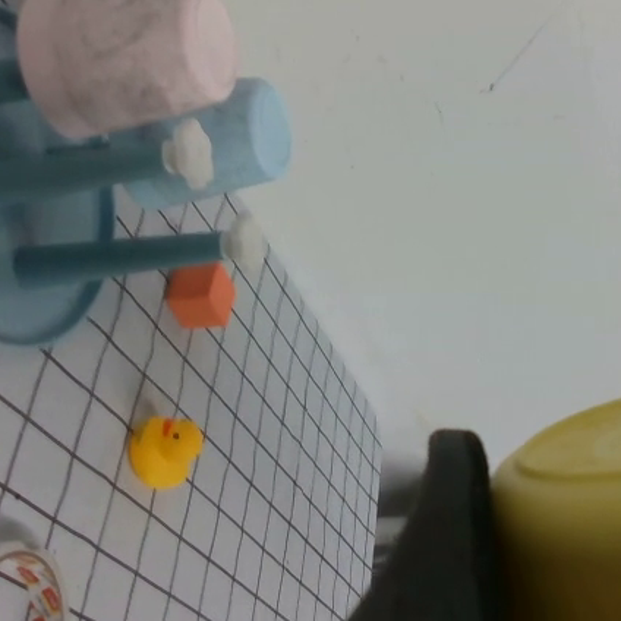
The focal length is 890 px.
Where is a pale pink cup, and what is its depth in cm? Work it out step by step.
Location: (122, 56)
Edge pixels: (19, 63), (236, 57)
Span in pixels = √((236 - 19)² + (63 - 57)²) = 217 px
Physical span ≈ 10.6 cm
Distance from the camera = focal length × physical span / span in pixels = 890 × 10.6 / 217 = 43.5 cm
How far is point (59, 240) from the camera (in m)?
0.549
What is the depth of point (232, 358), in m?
0.756
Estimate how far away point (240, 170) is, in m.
0.502
